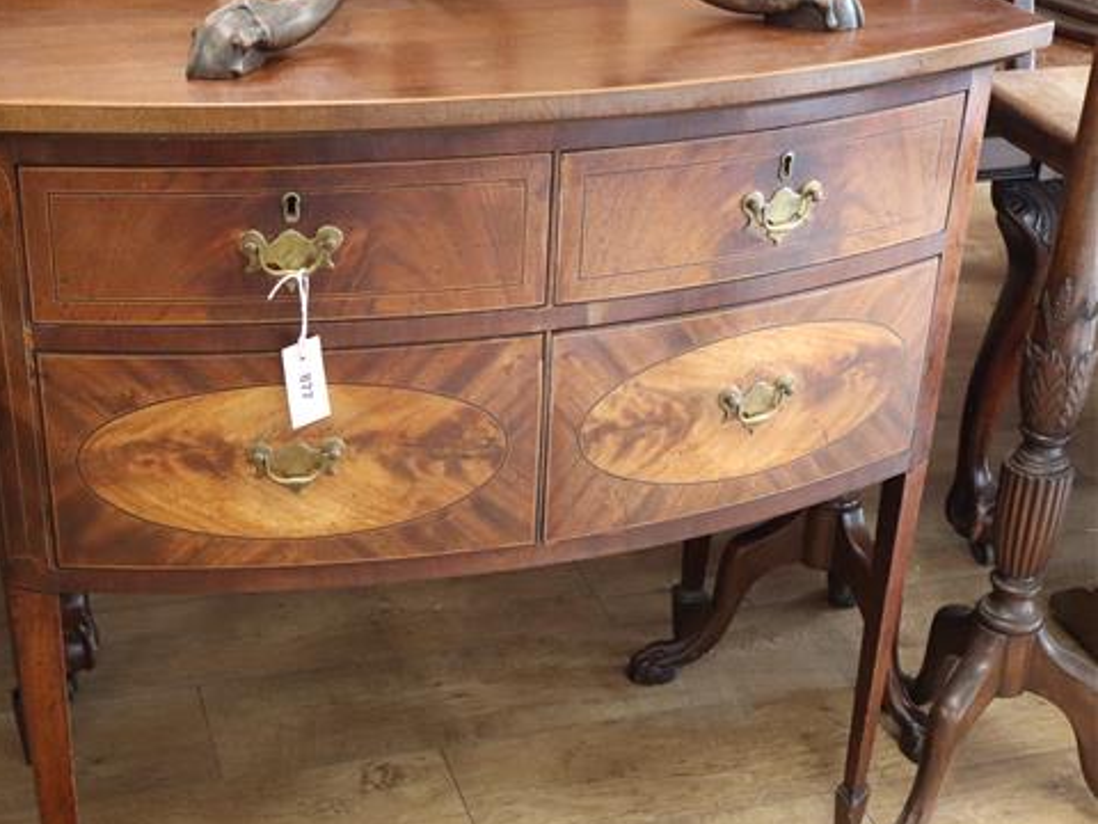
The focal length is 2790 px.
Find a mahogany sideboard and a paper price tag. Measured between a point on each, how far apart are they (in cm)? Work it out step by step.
Mahogany sideboard: pixel (474, 278), depth: about 231.5 cm
Paper price tag: pixel (305, 383), depth: about 231.2 cm
Offset across the image: about 16.6 cm
Depth offset = 231.5 - 231.2 = 0.3 cm
Straight-line distance = sqrt(offset across the image^2 + depth offset^2) = sqrt(16.6^2 + 0.3^2) = 16.6 cm
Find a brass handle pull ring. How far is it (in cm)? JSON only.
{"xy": [298, 461], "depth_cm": 236.0}
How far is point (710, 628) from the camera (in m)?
3.146
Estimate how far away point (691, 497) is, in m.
2.497
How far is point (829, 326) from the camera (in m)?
2.479
